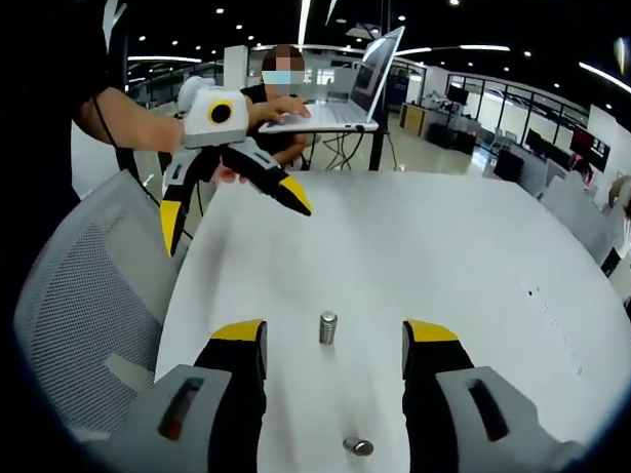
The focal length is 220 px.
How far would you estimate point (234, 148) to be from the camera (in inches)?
9.09

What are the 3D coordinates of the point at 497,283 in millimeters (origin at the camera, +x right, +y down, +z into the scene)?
(309, 85, 270)

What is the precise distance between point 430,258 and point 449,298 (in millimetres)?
84

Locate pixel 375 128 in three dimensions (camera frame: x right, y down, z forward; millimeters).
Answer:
(129, -238, 426)

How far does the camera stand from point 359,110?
0.481 meters

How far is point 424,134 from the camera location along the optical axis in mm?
4003

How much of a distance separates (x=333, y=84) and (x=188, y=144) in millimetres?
5275

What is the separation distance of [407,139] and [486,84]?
3040 mm

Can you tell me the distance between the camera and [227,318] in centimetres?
24.1

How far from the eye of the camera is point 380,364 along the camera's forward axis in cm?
19.8

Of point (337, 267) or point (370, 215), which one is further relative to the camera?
point (370, 215)

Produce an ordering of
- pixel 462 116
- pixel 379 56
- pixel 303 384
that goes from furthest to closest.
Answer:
1. pixel 462 116
2. pixel 379 56
3. pixel 303 384

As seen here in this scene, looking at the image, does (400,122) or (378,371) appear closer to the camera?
(378,371)

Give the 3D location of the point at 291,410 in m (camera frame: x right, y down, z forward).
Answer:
(-0.026, 0.169, 0.160)

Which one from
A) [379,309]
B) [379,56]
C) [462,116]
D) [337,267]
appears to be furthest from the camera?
[462,116]

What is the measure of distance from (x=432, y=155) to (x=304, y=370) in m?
4.205

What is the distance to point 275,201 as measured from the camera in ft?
1.480

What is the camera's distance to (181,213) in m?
0.170

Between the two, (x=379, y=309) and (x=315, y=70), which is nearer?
(x=379, y=309)

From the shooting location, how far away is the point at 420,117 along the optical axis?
12.592 ft

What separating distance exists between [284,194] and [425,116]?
4955 mm

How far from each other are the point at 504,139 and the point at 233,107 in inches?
230.43

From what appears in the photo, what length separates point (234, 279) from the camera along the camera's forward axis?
0.289m
